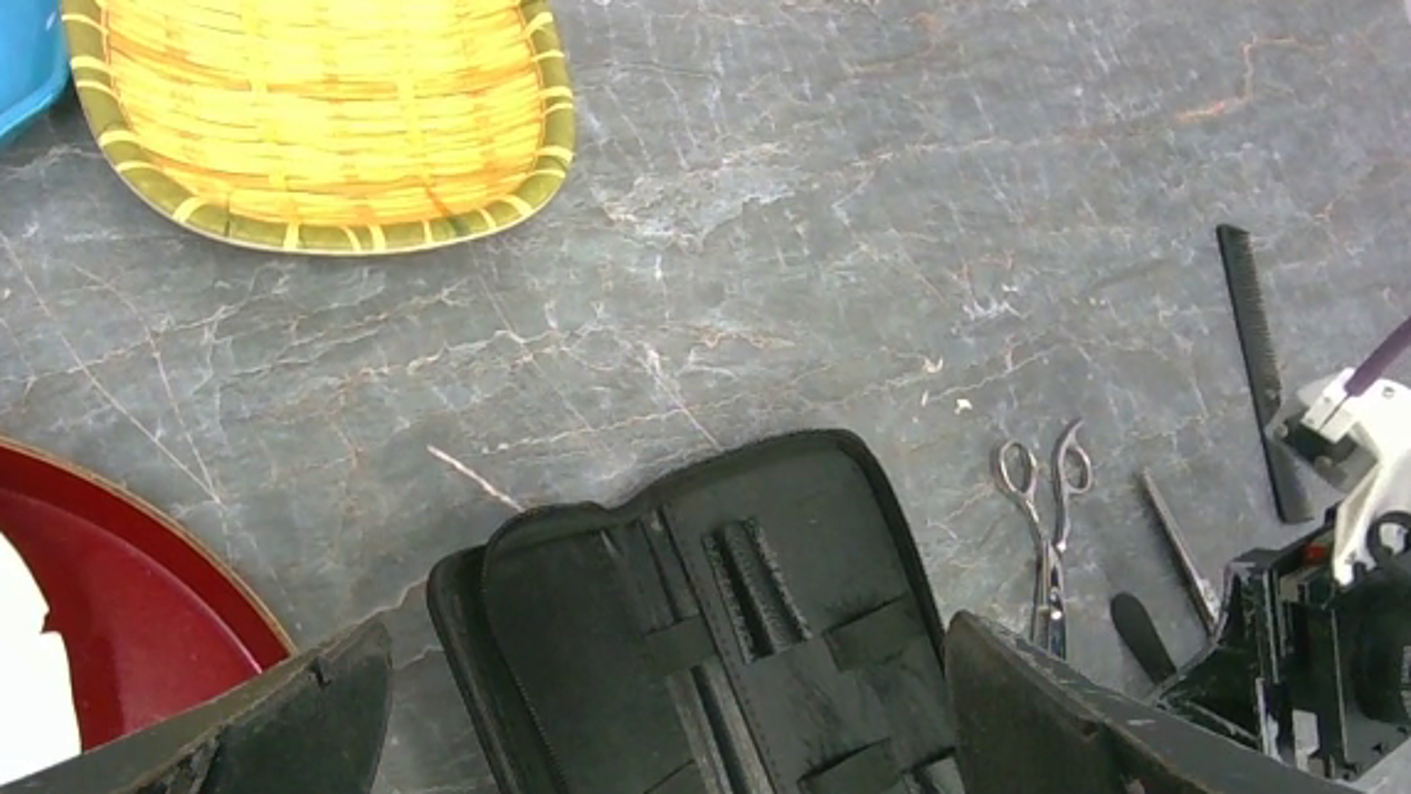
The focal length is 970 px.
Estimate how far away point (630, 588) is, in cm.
36.7
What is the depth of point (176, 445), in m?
0.325
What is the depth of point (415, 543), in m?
0.350
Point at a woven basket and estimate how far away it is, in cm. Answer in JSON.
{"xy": [321, 75], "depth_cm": 36.3}
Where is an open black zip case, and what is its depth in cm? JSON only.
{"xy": [738, 743], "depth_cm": 37.3}
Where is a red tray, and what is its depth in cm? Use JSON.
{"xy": [173, 642], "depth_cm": 30.6}
